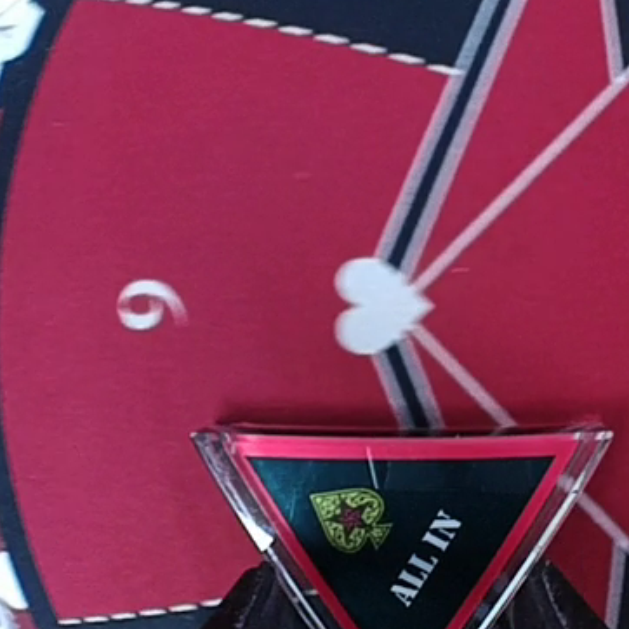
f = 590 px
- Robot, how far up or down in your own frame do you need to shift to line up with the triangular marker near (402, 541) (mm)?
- 13 millimeters up
